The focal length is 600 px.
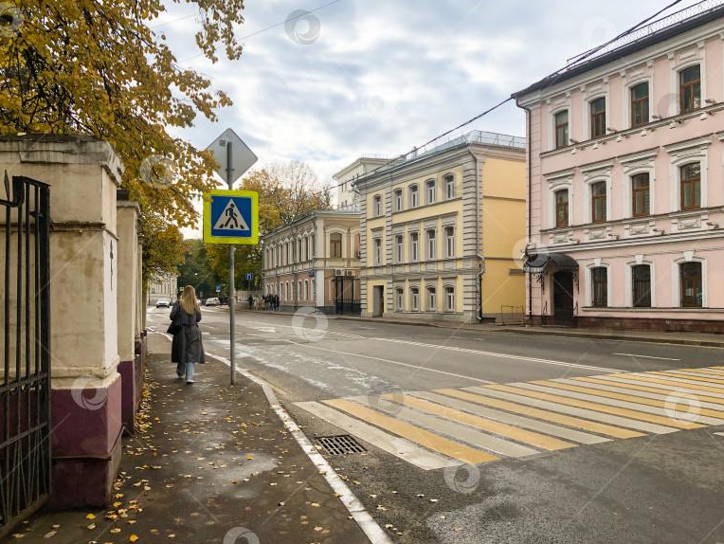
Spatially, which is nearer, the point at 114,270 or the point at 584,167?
the point at 114,270

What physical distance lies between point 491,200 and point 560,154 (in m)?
6.85

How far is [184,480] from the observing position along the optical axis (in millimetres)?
4950

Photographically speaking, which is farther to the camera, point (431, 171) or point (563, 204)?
point (431, 171)

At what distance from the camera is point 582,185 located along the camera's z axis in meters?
26.9

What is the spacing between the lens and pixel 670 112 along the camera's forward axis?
76.1ft

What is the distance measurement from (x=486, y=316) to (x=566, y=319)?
6690 mm

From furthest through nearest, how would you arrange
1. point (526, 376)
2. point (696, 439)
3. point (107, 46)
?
1. point (526, 376)
2. point (107, 46)
3. point (696, 439)

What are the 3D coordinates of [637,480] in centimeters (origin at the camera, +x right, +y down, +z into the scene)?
(230, 174, 504)

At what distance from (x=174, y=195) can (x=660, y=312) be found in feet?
68.5

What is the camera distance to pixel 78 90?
6.80 meters

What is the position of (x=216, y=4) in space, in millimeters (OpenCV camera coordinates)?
(-1999, -3679, 8240)

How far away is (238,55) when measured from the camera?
349 inches

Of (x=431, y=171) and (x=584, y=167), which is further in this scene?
(x=431, y=171)

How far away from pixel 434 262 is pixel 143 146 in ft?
98.1

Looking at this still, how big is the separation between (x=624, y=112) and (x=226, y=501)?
990 inches

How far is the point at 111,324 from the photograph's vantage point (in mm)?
4624

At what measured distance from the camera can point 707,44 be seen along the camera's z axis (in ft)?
71.8

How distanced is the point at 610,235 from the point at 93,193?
24578 millimetres

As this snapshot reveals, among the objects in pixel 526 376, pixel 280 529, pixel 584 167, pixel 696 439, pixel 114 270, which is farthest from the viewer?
pixel 584 167

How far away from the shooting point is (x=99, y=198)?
429 centimetres

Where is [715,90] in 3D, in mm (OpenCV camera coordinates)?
(12770, -6548, 21607)

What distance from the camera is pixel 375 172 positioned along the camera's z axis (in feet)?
146
